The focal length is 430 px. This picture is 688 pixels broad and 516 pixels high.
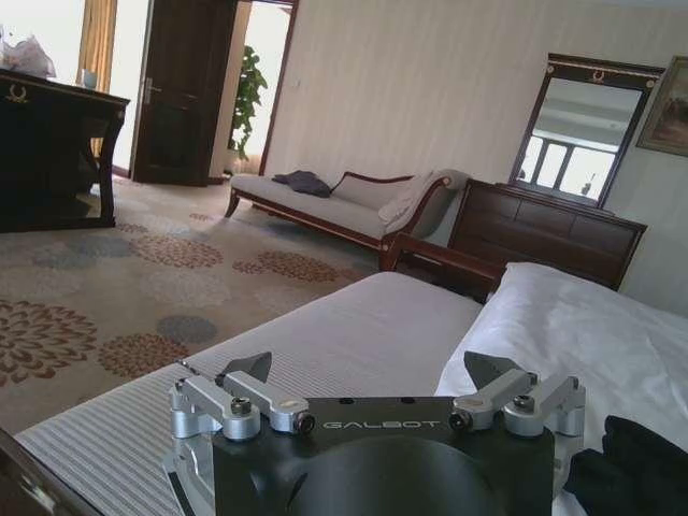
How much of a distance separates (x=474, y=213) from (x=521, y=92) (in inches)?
41.47

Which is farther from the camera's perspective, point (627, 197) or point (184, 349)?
point (627, 197)

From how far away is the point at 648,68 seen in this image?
2.837 metres

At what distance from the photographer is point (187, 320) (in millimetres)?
1830

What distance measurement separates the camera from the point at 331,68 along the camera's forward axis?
388.5 centimetres

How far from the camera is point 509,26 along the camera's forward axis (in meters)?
3.224

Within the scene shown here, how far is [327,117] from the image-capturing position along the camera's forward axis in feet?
13.023

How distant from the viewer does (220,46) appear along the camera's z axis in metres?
4.303

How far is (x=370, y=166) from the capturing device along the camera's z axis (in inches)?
151.97

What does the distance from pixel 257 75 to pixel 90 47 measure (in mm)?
1691

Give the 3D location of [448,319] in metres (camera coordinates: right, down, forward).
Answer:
(0.320, 0.175, 1.329)

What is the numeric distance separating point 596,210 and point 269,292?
2198 mm

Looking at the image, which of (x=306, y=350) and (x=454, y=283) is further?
(x=454, y=283)

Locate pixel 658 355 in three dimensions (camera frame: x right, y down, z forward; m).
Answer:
(0.661, 0.194, 0.892)

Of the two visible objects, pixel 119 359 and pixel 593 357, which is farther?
pixel 119 359

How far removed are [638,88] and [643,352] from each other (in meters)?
2.814

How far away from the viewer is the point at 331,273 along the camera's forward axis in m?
2.993

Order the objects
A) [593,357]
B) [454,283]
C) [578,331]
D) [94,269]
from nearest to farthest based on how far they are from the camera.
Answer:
[593,357] → [578,331] → [94,269] → [454,283]

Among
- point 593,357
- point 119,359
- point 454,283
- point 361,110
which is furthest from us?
point 361,110

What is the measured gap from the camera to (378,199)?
374.7 centimetres

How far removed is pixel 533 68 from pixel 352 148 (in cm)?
160.1

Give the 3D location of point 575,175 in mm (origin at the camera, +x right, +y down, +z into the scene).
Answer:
(1711, -660, 3152)

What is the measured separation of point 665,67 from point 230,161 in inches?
172.59
